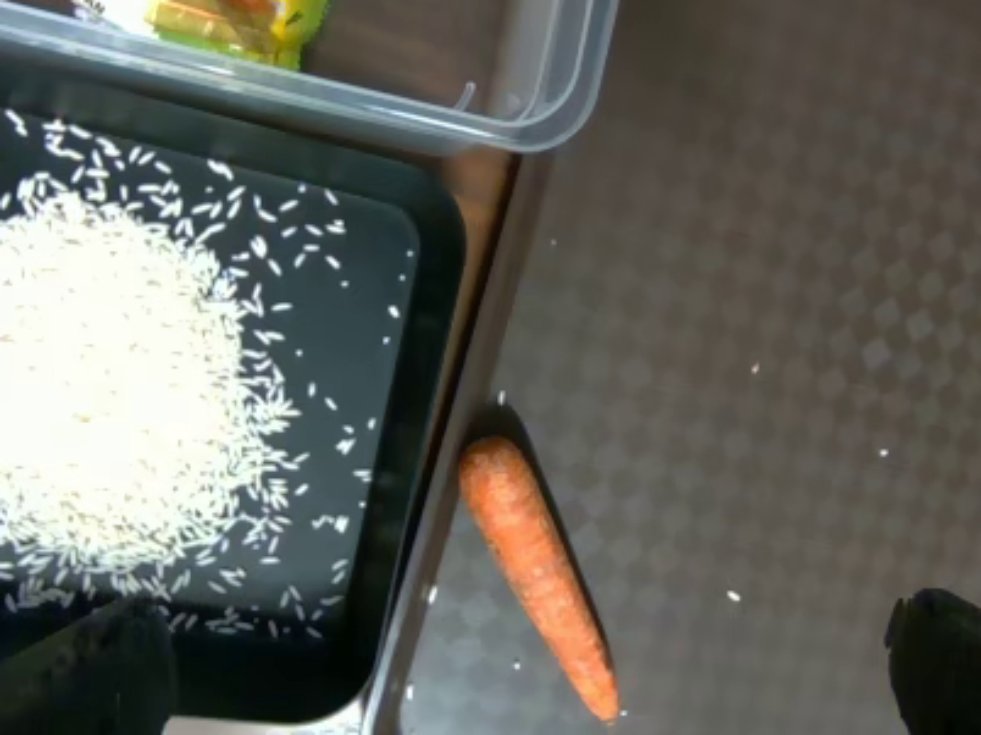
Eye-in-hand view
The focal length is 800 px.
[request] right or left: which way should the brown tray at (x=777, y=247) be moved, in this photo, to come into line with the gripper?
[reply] left
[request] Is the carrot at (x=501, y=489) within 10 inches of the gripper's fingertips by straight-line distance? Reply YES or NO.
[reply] YES
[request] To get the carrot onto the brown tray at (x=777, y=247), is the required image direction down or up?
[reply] up
